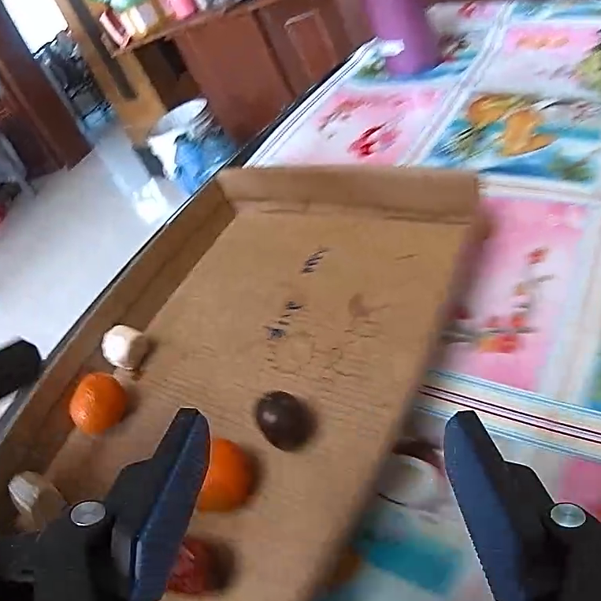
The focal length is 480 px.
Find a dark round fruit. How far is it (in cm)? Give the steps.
Position in the image: (284, 421)
Opposite edges: (265, 439), (304, 400)
Size in pixels = sqrt((304 - 265)^2 + (439 - 400)^2) = 55 px
Physical size ≈ 2.4 cm
Depth = focal length * physical size / size in pixels = 480 * 2.4 / 55 = 20.9 cm
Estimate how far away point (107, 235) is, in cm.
219.5
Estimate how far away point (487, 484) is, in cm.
8.3
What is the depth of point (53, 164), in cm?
332.9
